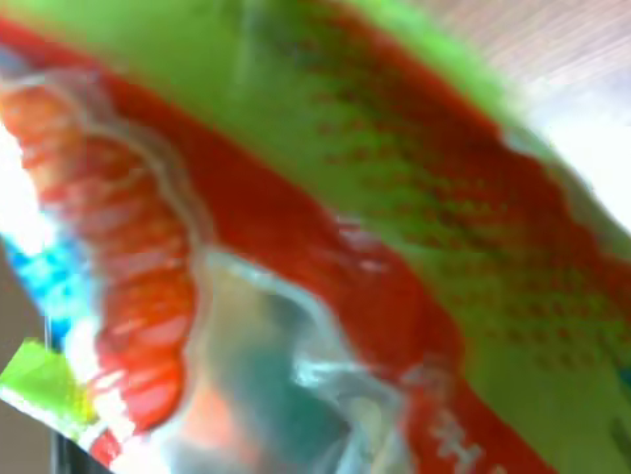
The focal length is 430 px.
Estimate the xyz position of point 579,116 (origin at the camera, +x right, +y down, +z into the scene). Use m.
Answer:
(0.132, -0.060, 0.219)

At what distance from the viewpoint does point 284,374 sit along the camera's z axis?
6.1cm

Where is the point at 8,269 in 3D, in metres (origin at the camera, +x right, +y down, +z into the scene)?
(-0.528, 0.055, 0.701)

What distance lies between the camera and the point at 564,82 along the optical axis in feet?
0.738

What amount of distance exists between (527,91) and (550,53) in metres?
0.021

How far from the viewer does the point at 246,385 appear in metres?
0.061

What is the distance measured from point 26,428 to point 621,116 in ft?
2.943

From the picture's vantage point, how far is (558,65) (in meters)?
0.227

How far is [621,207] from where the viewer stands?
20.4 centimetres

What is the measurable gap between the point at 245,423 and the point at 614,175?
0.713 ft

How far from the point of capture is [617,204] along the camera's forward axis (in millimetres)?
206

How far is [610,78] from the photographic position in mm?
205

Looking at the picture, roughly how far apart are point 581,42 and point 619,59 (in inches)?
0.88

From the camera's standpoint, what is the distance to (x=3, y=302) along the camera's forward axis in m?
0.699

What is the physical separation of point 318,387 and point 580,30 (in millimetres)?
237

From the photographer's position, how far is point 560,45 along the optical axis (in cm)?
22.5

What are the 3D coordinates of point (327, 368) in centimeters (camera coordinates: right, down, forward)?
(0.2, 1.9, 6.2)
